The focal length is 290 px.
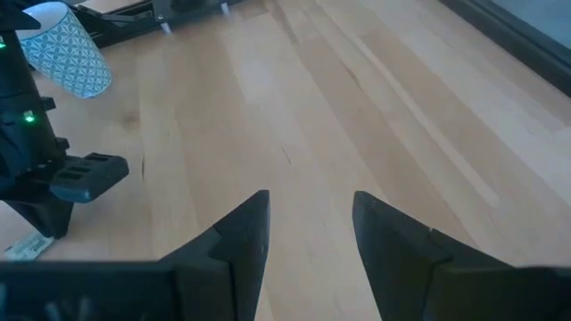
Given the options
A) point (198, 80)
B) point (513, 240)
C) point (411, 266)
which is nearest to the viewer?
point (411, 266)

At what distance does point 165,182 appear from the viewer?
0.33 metres

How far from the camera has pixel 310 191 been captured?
303 millimetres

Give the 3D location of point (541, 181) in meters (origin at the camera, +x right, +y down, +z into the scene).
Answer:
(0.245, 0.021, 0.274)

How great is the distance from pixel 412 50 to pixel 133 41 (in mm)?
458

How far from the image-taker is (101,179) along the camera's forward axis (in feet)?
0.85

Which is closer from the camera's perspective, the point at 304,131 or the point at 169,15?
the point at 304,131

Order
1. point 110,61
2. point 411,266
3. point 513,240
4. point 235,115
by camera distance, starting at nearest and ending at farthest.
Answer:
point 411,266 → point 513,240 → point 235,115 → point 110,61

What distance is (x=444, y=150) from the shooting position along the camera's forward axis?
1.004ft

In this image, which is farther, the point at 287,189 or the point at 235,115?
the point at 235,115

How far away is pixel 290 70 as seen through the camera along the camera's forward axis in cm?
40.7

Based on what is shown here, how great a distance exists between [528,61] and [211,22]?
46.8 centimetres

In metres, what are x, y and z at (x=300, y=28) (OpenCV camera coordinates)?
(0.024, -0.206, 0.456)

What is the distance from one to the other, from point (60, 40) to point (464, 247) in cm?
46.8

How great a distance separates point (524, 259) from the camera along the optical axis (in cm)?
24.0

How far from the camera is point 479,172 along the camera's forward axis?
0.29 m

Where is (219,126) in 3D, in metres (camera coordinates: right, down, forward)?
(-0.084, -0.042, 0.369)

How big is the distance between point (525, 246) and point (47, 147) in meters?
0.43

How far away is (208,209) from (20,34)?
1.053ft

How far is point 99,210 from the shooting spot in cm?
32.4

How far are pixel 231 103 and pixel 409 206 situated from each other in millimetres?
250

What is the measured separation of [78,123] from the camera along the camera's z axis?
0.41 meters
